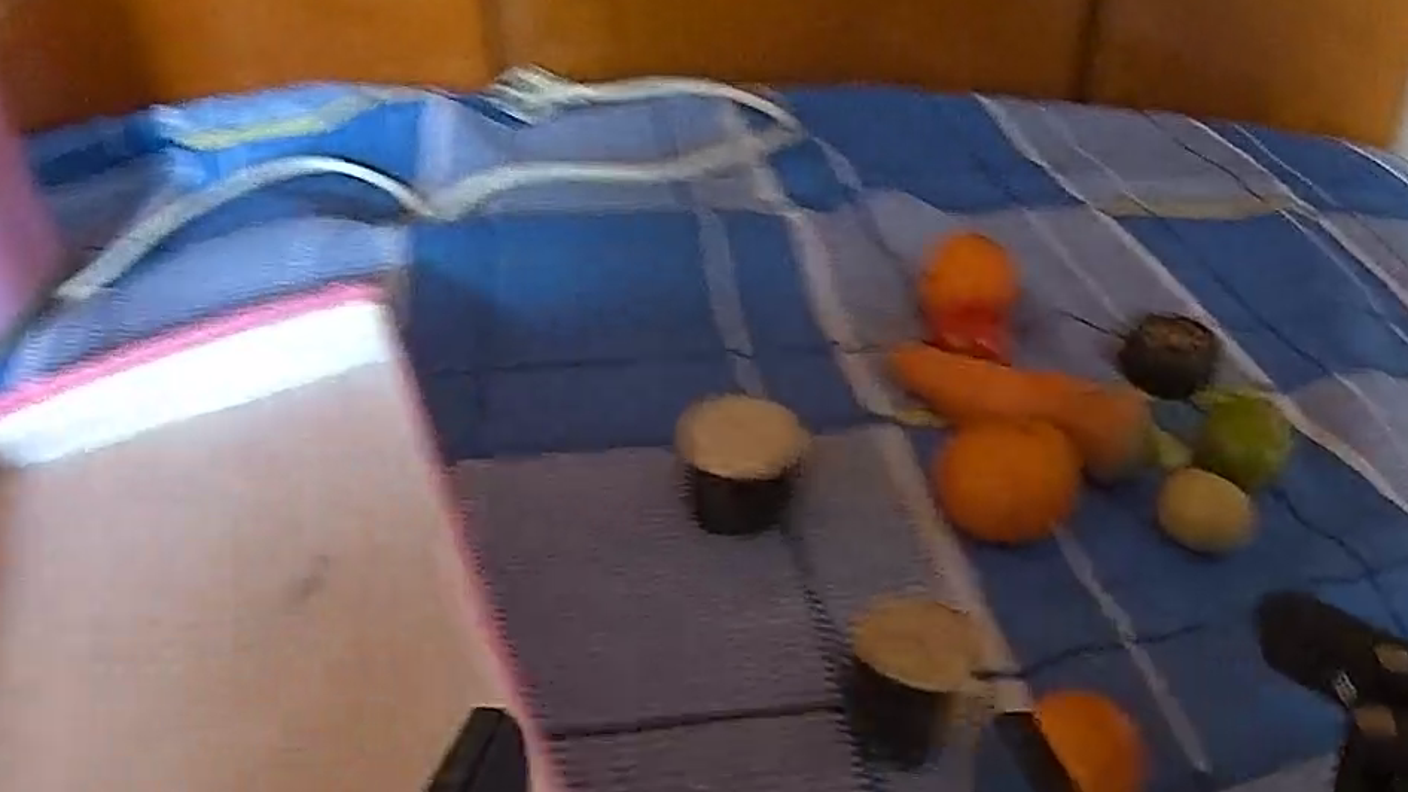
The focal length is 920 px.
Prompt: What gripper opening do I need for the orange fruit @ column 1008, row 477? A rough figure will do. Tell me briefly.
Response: To fit around the orange fruit @ column 1008, row 477, the fingers should spread 4 cm.

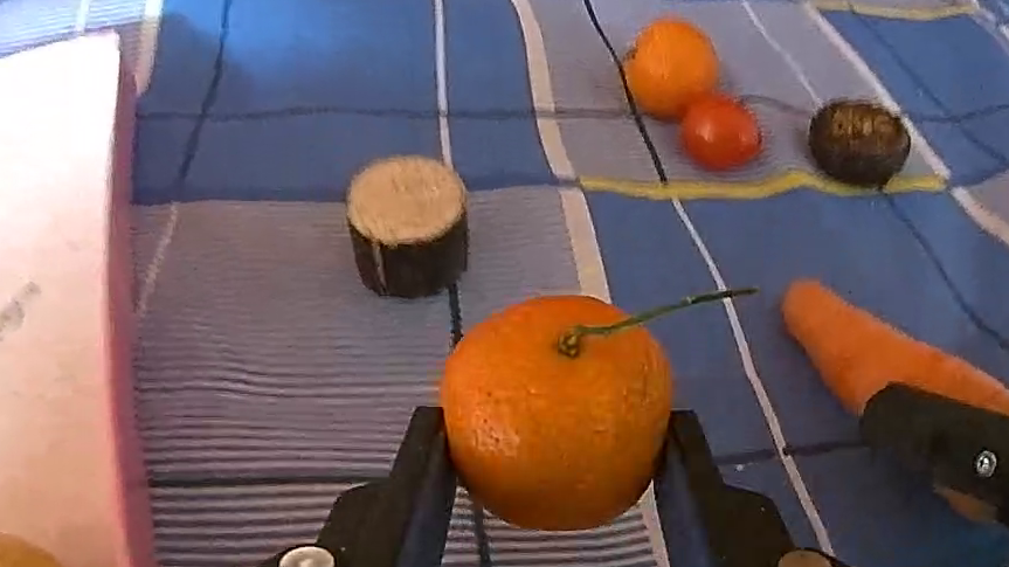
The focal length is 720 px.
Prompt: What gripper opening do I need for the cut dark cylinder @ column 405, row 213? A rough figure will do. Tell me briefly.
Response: To fit around the cut dark cylinder @ column 405, row 213, the fingers should spread 3 cm.

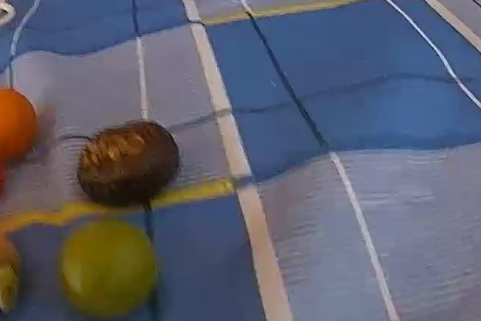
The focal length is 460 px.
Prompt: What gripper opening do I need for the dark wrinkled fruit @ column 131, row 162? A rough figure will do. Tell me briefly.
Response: To fit around the dark wrinkled fruit @ column 131, row 162, the fingers should spread 4 cm.

